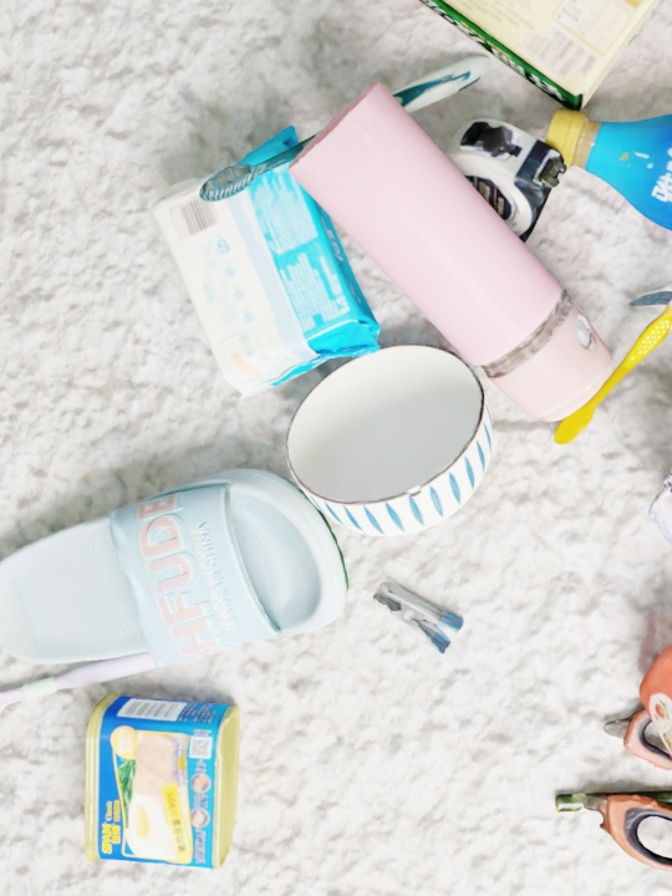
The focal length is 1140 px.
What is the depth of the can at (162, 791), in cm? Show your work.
Opposite edges: (163, 699), (163, 863)
Actual size parallel to the image plane ~ 10.2 cm
Apparent size = 863 - 699 = 164 px
Depth = focal length * actual size / apparent size = 1140 * 10.2 / 164 = 70.9 cm
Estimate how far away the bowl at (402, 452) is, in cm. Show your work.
Opposite edges: (285, 442), (493, 442)
Actual size parallel to the image plane ~ 11.8 cm
Apparent size = 493 - 285 = 208 px
Depth = focal length * actual size / apparent size = 1140 * 11.8 / 208 = 64.7 cm
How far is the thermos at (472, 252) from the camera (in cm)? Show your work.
Opposite edges: (330, 122), (585, 402)
Actual size parallel to the image plane ~ 20.4 cm
Apparent size = sqrt((585 - 330)**2 + (402 - 122)**2) = 379 px
Depth = focal length * actual size / apparent size = 1140 * 20.4 / 379 = 61.4 cm
